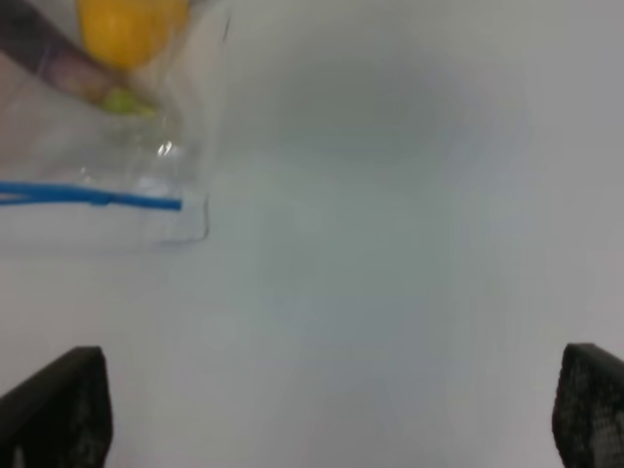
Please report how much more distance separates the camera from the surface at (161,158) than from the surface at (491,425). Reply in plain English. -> by 9.8 cm
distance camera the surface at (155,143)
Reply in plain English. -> About 47.0 cm.
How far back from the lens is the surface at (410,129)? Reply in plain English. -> It's roughly 44.0 cm from the lens.
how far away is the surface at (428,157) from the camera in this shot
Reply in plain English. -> It's about 43.1 cm away.
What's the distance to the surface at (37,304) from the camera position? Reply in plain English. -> Around 43.9 cm.
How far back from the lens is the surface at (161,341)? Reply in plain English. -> 41.5 cm.
